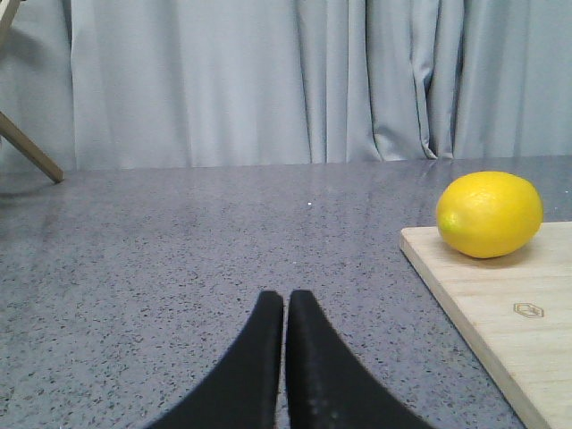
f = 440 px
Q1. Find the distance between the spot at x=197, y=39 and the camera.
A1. About 26.2 inches from the camera.

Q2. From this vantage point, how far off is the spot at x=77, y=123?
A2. 26.9 inches.

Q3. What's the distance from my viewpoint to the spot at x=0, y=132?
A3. The depth is 20.6 inches.

